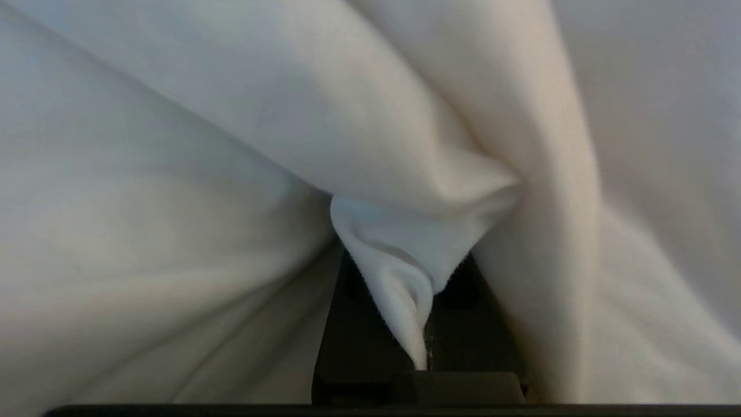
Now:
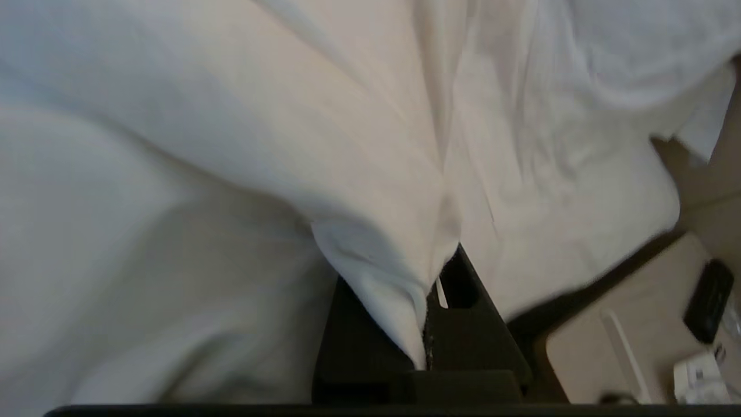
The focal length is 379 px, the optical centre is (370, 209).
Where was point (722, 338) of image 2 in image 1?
out of view
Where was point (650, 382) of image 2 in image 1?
out of view
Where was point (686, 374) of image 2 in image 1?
out of view
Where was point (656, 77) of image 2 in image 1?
out of view
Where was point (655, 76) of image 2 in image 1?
out of view
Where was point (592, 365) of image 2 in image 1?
out of view
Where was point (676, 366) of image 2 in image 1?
out of view
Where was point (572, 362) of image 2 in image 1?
out of view
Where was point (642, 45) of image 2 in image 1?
out of view
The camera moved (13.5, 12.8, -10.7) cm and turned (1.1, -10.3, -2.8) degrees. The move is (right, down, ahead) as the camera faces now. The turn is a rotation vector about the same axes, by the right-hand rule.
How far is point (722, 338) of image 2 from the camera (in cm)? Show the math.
In image 1: out of view, so can't triangulate
Depth ≈ 56.3 cm
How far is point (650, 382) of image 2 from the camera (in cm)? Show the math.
In image 1: out of view, so can't triangulate
Depth ≈ 48.1 cm
